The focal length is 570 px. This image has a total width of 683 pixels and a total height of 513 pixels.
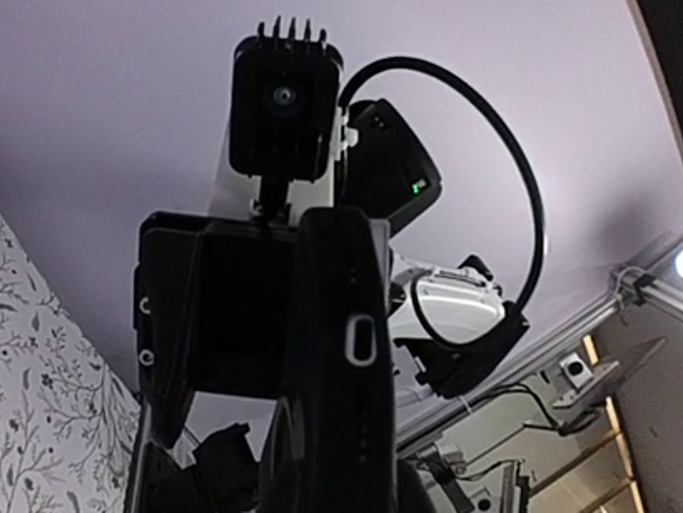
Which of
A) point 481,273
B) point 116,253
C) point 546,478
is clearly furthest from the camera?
point 546,478

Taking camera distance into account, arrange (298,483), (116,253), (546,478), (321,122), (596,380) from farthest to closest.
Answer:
(546,478) → (596,380) → (116,253) → (321,122) → (298,483)

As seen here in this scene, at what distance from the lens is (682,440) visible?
159.07 inches

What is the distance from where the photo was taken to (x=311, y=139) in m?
0.198

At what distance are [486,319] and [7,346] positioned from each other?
46.7cm

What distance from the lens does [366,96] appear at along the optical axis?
2.376ft

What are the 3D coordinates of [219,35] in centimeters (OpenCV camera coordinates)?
(-15.2, -27.0, 65.5)

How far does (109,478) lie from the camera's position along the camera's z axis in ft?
1.778

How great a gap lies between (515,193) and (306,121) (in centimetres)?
67.8

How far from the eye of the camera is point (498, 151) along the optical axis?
2.581 feet

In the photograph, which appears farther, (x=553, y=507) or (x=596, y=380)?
(x=553, y=507)

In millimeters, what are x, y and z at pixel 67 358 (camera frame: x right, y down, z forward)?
(-315, 124, 603)

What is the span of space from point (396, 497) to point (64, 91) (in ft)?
2.282

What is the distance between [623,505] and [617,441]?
41.29 inches

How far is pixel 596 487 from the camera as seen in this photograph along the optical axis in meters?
5.395

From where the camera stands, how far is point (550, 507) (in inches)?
209.15

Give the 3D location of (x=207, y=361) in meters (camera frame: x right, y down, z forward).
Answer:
(-0.051, 0.041, 0.214)

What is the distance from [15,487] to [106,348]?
0.358 m

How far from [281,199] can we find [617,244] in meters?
0.816

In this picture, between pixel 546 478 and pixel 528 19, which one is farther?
pixel 546 478

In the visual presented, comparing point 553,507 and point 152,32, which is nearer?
point 152,32

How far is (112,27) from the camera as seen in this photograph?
24.48 inches

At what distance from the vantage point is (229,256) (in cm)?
20.5
